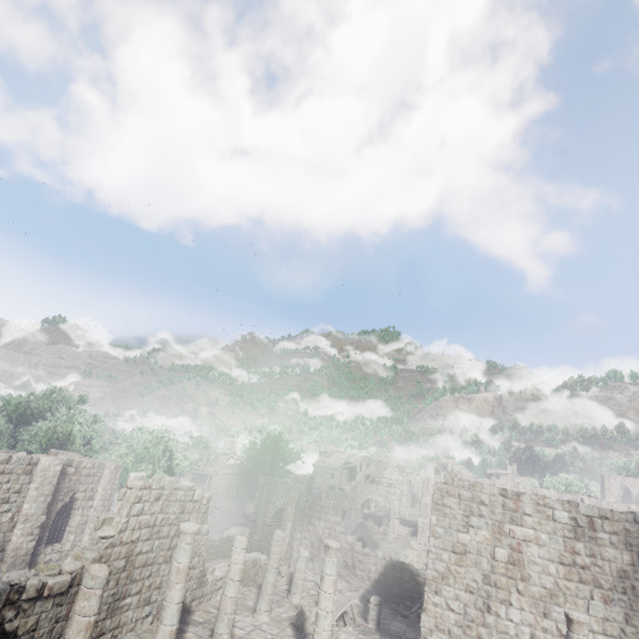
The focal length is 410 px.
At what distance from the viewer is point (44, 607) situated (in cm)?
1033

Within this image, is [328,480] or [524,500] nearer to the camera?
[524,500]

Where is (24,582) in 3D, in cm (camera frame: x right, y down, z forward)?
(-738, 663, 976)

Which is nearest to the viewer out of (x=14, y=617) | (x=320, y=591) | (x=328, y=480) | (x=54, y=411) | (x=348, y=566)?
(x=14, y=617)

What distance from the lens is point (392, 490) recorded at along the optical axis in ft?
207

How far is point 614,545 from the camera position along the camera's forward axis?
14157 mm

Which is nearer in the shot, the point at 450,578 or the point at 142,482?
the point at 142,482

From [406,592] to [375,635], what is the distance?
6.33 metres

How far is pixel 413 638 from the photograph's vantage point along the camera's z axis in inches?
729

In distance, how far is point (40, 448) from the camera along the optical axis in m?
32.0

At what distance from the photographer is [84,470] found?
2498 cm

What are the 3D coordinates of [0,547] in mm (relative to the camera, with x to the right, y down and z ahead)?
(-16679, 12052, 20291)

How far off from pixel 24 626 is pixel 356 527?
4245 cm

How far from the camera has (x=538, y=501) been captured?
1514cm

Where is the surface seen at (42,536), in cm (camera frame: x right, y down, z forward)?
(-1594, 1260, 2248)

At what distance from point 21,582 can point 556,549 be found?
16.2 m

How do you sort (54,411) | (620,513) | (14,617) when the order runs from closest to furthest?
(14,617) → (620,513) → (54,411)

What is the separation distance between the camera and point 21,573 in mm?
9799

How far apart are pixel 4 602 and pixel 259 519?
29613mm

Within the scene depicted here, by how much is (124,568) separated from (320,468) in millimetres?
65390

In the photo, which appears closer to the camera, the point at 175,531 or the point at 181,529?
the point at 181,529

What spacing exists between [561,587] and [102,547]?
1483cm

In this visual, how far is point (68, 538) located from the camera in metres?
24.2
